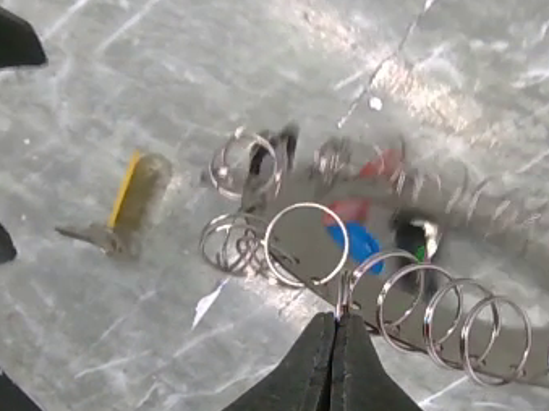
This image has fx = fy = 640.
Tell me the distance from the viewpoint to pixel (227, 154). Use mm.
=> 348
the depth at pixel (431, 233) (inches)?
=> 11.9
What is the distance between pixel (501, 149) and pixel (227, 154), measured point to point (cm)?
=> 14.2
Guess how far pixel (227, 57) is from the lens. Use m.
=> 0.351
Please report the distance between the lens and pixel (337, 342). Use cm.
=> 12.0
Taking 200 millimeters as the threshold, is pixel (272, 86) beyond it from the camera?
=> Yes.
